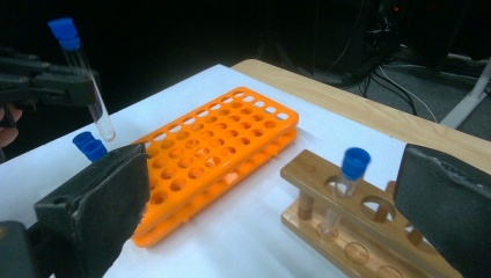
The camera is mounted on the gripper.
Considering only the image's vertical axis, the way the wooden test-tube rack @ [357, 249] lies from the blue cap @ [357, 158] is down.
Which way the blue cap @ [357, 158] moves to reach the orange plastic rack @ [209, 148], left or right in the image: left.
From the camera's view, relative to the orange plastic rack @ [209, 148], the wooden test-tube rack @ [357, 249] is on the right.
The way the wooden test-tube rack @ [357, 249] must go, vertically in the frame, to land at the orange plastic rack @ [209, 148] is up.
In distance from the camera, the blue cap @ [357, 158] compared with the orange plastic rack @ [209, 148] is closer.
